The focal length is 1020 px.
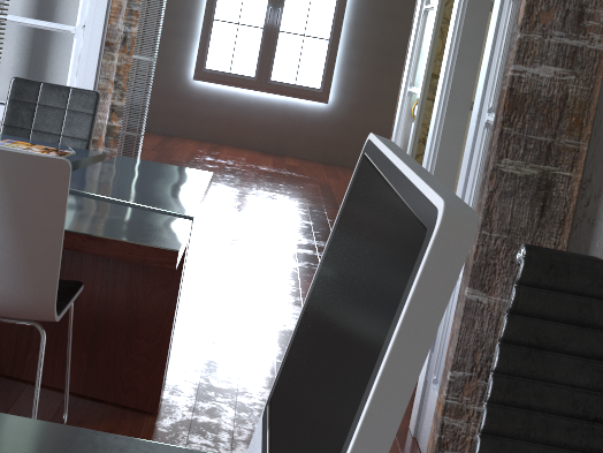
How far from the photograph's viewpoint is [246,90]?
11.7 metres

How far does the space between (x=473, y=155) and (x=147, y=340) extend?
1273mm

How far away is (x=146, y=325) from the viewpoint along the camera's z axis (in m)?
3.40

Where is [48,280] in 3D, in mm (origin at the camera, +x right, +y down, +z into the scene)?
(-653, 140, 2615)

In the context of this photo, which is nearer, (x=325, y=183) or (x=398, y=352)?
(x=398, y=352)

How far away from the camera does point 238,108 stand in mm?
11758

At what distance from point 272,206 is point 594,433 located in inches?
250

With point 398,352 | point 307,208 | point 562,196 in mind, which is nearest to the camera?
point 398,352

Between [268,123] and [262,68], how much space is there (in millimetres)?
661

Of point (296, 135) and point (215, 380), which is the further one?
point (296, 135)

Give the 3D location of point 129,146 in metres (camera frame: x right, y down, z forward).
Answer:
(-0.89, -0.41, 5.21)

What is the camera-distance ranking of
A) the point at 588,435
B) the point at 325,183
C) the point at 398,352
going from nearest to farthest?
the point at 398,352 → the point at 588,435 → the point at 325,183

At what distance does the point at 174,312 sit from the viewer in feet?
11.1

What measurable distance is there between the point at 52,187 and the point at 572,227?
1.23m

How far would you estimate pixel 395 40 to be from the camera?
38.3ft

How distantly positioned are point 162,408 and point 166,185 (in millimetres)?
924

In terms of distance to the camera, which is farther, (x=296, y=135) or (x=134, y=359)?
(x=296, y=135)

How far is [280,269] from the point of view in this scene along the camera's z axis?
5.97m

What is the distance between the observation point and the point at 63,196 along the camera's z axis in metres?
2.52

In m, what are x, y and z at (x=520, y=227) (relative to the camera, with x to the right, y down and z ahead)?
(0.44, 0.00, 2.09)

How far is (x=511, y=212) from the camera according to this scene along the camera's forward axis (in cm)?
208

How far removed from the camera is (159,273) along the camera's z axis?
11.0 feet

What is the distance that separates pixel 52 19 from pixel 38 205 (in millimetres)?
3217
